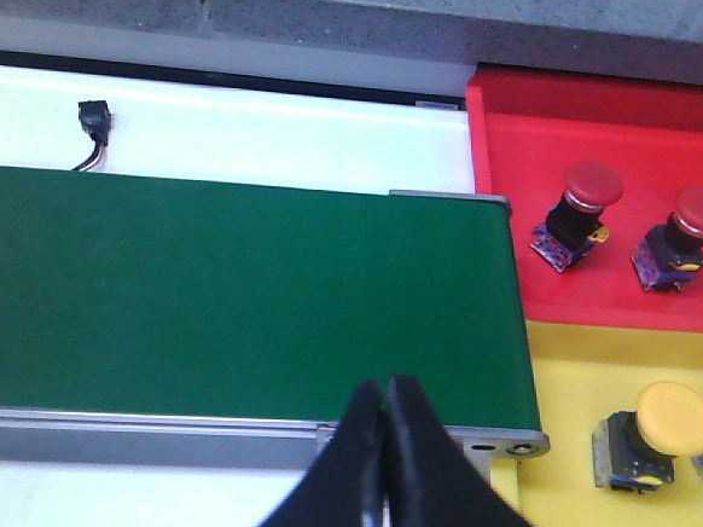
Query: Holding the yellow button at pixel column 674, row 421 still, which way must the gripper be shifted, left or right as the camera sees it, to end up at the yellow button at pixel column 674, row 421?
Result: Right
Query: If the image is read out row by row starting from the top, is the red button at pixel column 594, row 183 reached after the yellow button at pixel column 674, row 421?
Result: No
